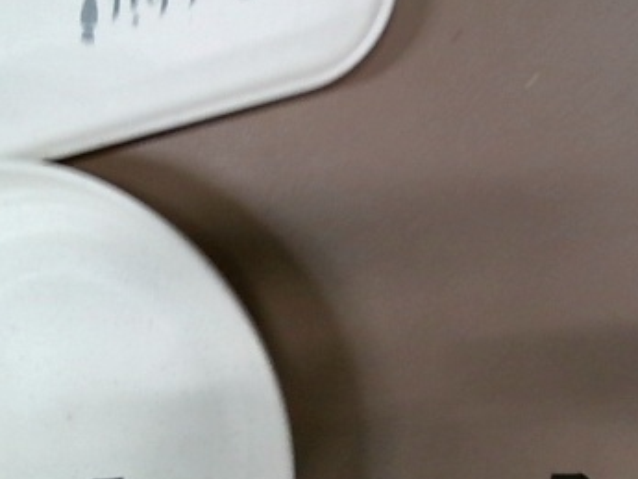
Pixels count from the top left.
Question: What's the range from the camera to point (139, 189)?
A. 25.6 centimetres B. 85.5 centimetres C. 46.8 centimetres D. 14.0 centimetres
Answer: A.

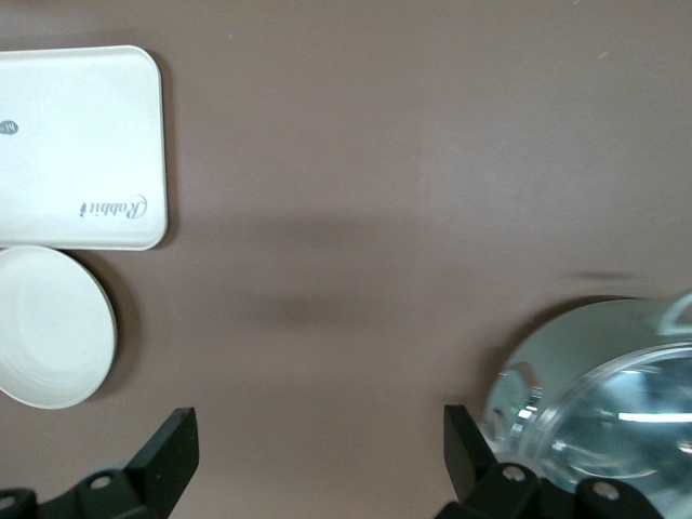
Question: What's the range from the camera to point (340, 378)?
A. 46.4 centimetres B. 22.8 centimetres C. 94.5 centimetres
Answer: A.

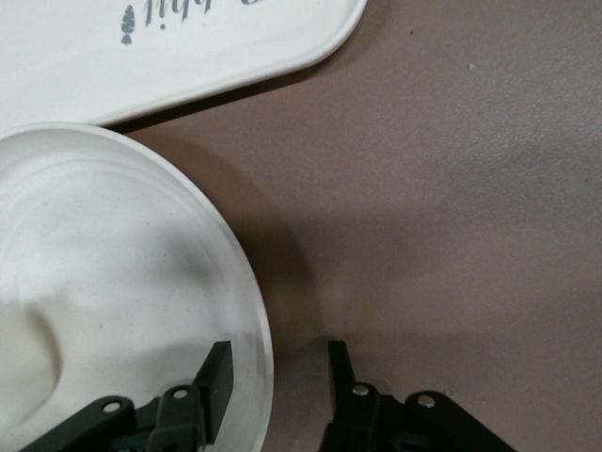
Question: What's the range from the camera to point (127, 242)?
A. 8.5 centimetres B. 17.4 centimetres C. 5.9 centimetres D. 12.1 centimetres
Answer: B.

